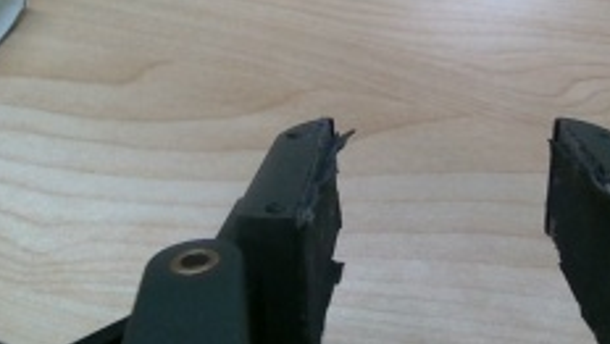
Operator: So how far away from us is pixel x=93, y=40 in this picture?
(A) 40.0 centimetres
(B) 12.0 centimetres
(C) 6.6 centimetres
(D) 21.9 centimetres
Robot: (D) 21.9 centimetres
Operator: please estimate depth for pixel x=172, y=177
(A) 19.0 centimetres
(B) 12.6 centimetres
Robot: (A) 19.0 centimetres
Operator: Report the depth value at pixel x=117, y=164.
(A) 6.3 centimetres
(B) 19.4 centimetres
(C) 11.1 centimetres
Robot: (B) 19.4 centimetres
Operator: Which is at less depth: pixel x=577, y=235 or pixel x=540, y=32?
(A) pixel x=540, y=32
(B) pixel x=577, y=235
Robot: (B) pixel x=577, y=235
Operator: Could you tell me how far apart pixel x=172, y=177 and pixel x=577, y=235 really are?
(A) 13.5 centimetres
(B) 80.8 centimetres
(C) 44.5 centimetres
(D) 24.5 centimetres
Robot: (A) 13.5 centimetres
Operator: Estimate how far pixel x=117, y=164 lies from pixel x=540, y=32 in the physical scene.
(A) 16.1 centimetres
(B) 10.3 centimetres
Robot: (A) 16.1 centimetres
